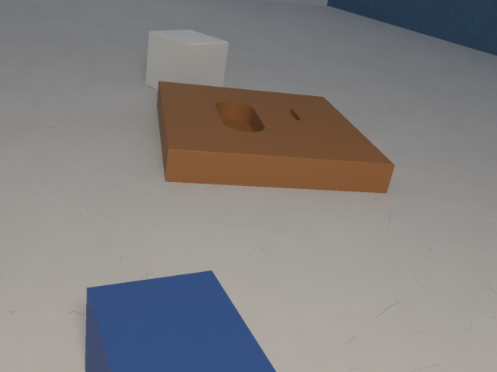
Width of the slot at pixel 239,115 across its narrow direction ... 2.6 cm
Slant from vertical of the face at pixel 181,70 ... 1°
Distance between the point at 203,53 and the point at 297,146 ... 14.2 cm
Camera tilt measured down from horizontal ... 25°
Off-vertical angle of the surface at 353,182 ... 0°
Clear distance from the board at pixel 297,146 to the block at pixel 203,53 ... 1.4 cm
